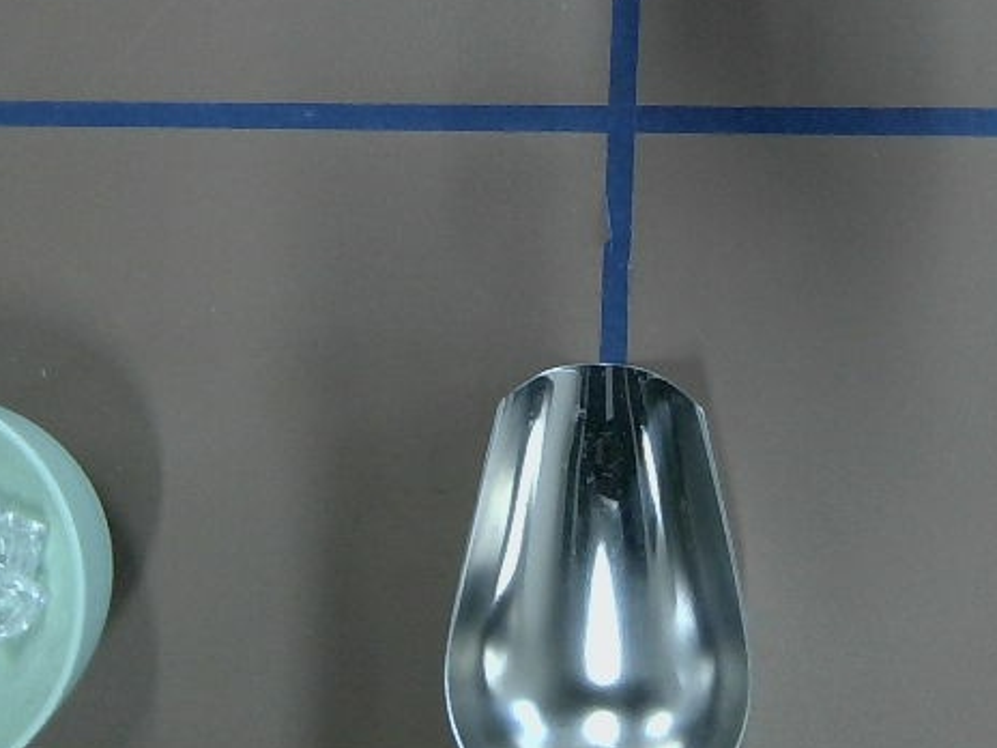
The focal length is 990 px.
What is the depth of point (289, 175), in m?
0.38
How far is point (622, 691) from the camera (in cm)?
32.9
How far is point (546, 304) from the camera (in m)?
0.37
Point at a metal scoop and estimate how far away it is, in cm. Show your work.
Location: (596, 652)
Edge pixels: (463, 579), (735, 579)
Size in pixels = 735 - 463 = 272 px
True size ≈ 9.3 cm
Depth = focal length × true size / size in pixels = 990 × 9.3 / 272 = 33.8 cm
